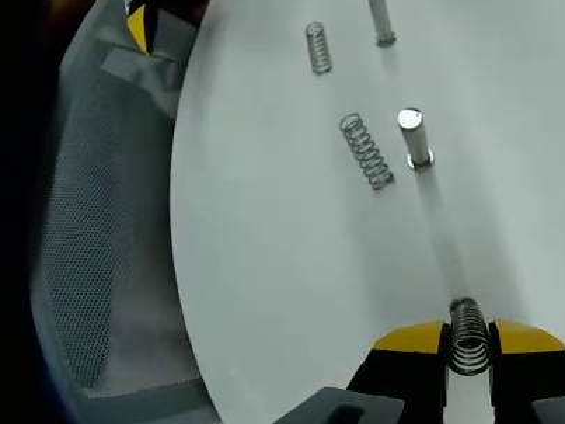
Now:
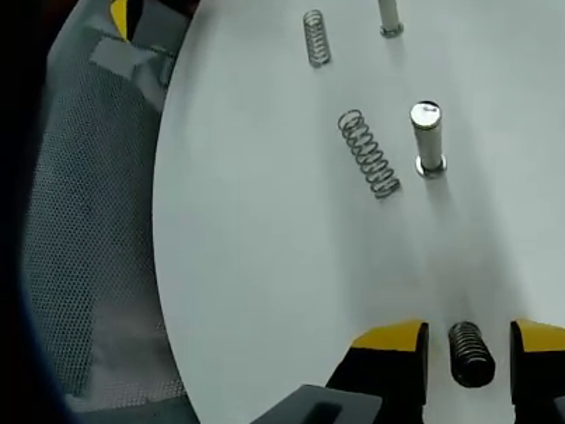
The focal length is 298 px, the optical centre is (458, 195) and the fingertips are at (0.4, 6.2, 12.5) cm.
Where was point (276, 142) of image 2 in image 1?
[285, 143]
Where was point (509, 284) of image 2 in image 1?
[507, 278]
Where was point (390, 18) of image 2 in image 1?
[384, 29]
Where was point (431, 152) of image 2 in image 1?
[418, 149]
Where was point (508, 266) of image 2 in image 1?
[504, 259]
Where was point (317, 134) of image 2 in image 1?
[320, 136]
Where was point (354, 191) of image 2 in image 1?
[355, 186]
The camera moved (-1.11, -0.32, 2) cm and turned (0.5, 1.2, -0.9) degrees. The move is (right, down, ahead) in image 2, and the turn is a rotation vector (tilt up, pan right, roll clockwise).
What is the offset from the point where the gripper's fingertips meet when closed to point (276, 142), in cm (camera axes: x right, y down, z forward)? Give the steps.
Match in image 1: (285, 143)
Lens distortion: too large to triangulate
Depth by eye ≈ 16.0 cm
Right of the camera ≈ -11.4 cm
Down from the camera ≈ -3.3 cm
Offset = (right, down, depth) - fingertips = (-11.4, -3.3, 16.0) - (0.4, 6.2, 12.5) = (-11.8, -9.5, 3.5) cm
Would the fingertips close on that exact spot? no
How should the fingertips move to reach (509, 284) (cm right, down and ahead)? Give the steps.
Match in image 1: (507, 278)
Lens distortion: too large to triangulate
Depth by eye ≈ 14.8 cm
Right of the camera ≈ 2.6 cm
Down from the camera ≈ 4.6 cm
Offset = (right, down, depth) - fingertips = (2.6, 4.6, 14.8) - (0.4, 6.2, 12.5) = (2.2, -1.6, 2.3) cm
Would the fingertips close on that exact spot? no
